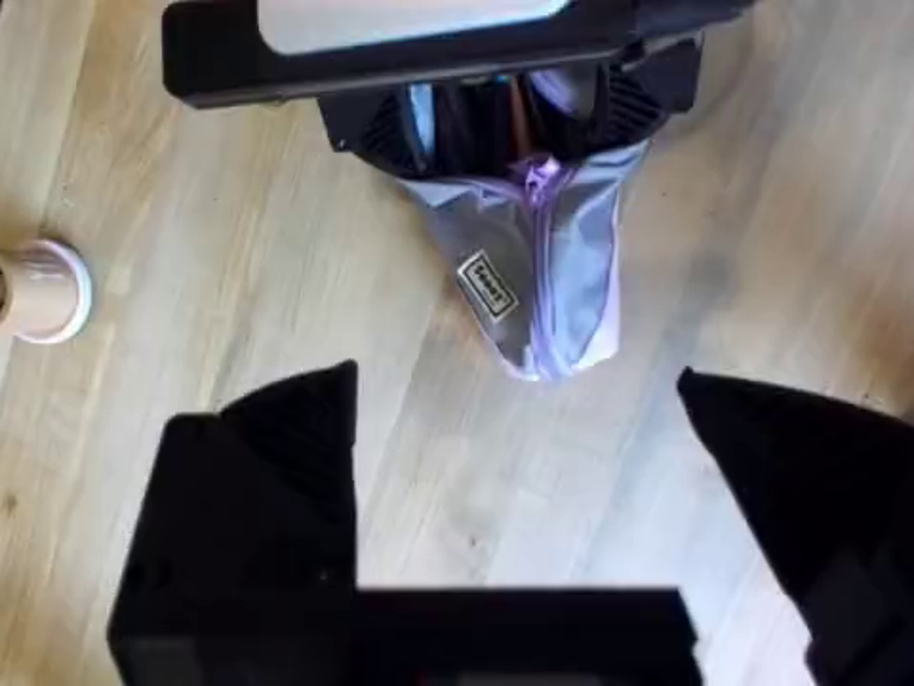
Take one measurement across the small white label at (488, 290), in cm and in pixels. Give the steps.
Real size ≈ 3.8 cm
Edges: (466, 260), (506, 313)
Size in the image = √((506 - 466)² + (313 - 260)²) = 66 px
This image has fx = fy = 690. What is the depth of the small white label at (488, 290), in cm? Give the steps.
Distance from the camera = focal length · real size / size in the image = 690 · 3.8 / 66 = 39.7 cm
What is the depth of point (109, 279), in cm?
53.4
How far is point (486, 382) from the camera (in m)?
0.452
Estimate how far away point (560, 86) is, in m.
0.343
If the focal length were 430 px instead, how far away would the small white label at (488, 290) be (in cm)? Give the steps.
Distance from the camera = focal length · real size / size in the image = 430 · 3.8 / 66 = 24.8 cm
